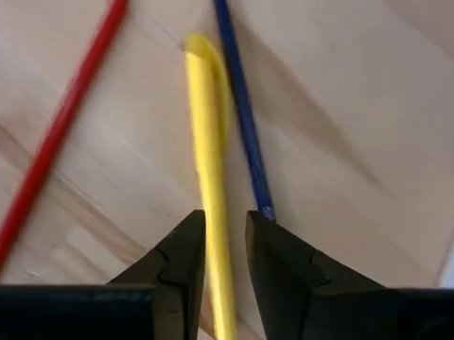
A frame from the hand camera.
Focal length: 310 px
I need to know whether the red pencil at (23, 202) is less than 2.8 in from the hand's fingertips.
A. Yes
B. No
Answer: B. No
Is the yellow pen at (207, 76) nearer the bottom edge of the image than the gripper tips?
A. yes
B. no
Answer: B. no
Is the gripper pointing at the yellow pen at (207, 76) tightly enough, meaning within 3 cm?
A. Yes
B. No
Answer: B. No
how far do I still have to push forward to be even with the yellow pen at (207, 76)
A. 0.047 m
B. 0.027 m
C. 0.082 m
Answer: A. 0.047 m
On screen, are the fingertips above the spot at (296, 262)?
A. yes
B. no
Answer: A. yes
